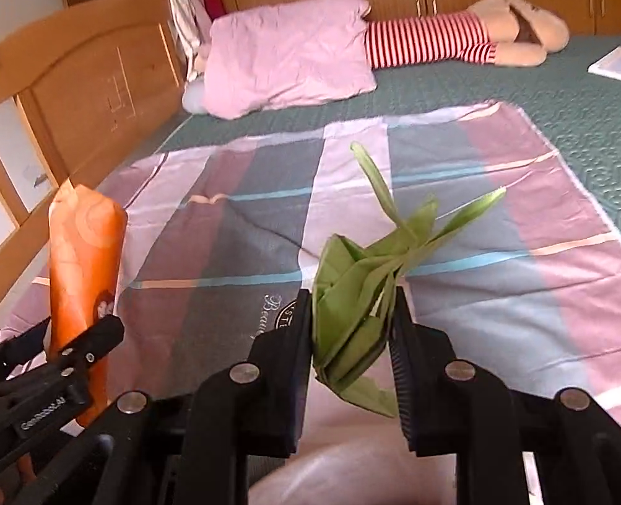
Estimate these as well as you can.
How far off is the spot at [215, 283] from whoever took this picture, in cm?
51.2 cm
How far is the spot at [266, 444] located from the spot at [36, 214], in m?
0.824 m
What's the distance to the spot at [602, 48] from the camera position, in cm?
91.6 cm
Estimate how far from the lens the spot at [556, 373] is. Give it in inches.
11.4 in
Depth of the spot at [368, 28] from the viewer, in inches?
42.2 in
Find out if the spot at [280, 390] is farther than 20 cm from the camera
No
